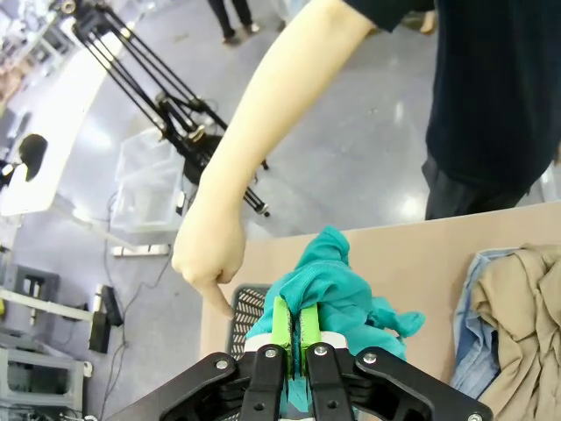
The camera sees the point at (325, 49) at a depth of 0.30 meters.
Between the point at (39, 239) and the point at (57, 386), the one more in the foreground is the point at (57, 386).
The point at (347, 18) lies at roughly 0.29 meters from the camera.
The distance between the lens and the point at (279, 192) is 1.75 meters.
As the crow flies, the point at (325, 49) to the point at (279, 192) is 1.45 meters.
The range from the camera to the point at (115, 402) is 1.54 meters.
